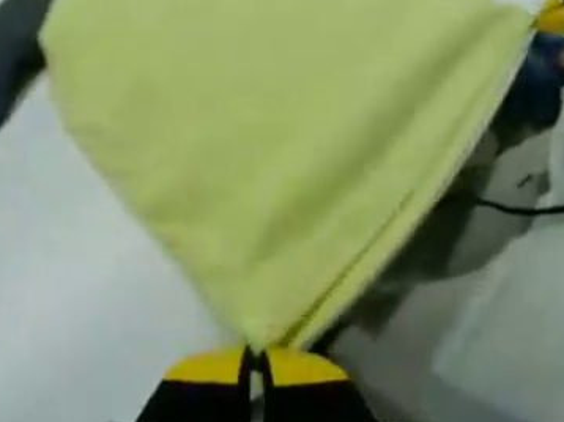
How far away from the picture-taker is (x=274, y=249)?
132 millimetres

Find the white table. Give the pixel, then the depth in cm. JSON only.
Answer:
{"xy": [18, 325], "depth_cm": 12.2}

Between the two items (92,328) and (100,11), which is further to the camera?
(100,11)

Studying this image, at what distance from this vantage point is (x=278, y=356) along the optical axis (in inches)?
4.15

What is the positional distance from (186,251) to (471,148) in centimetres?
15.6

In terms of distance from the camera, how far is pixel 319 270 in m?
0.13

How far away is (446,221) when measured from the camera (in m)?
0.15

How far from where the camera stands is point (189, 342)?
0.13 meters

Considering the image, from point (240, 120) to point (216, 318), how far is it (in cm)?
9.1

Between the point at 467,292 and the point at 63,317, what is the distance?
7.72 inches

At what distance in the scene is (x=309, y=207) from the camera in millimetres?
138

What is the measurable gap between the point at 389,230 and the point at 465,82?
119 mm

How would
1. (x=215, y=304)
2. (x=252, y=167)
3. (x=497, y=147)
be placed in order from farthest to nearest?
(x=497, y=147) → (x=252, y=167) → (x=215, y=304)

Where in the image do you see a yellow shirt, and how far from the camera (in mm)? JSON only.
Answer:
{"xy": [270, 73], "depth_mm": 165}

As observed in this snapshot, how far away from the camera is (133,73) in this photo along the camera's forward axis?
16.2 cm

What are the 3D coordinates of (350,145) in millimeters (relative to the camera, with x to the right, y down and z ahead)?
(31, -29, 148)

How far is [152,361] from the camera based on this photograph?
12.8 cm

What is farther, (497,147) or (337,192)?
(497,147)

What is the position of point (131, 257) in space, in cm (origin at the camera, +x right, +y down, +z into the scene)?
(-6.8, 2.1, 14.0)
